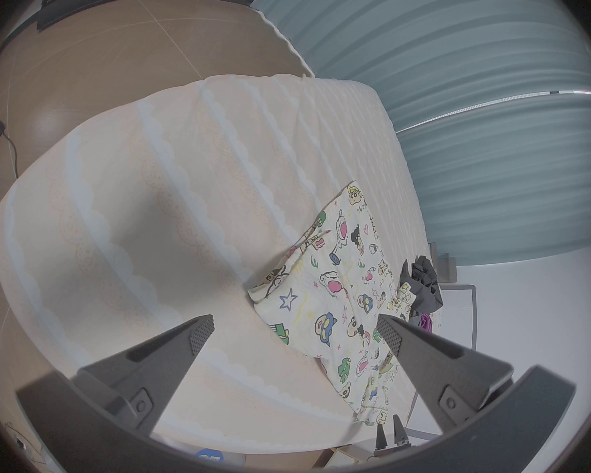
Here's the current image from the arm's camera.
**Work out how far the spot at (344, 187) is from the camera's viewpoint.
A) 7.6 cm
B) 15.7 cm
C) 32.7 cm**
C

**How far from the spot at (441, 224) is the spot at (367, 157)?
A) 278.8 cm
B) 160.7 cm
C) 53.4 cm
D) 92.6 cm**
B

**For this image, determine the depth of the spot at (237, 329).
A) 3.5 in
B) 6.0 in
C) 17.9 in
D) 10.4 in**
B

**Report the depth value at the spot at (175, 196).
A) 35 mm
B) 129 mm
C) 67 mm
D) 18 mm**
B

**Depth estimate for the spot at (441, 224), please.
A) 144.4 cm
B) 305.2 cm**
A

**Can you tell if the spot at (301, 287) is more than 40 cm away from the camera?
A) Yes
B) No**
B

